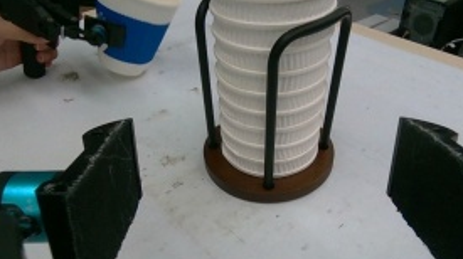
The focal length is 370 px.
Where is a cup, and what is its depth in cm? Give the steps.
Location: (137, 0)
Edge pixels: (97, 7), (162, 38)
Size in the image = sqrt((162 - 97)^2 + (38 - 7)^2) = 72 px
Physical size ≈ 6.9 cm
Distance = focal length * physical size / size in the image = 370 * 6.9 / 72 = 35.5 cm
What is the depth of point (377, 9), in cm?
230.7
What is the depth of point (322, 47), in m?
0.22
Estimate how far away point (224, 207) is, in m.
0.27
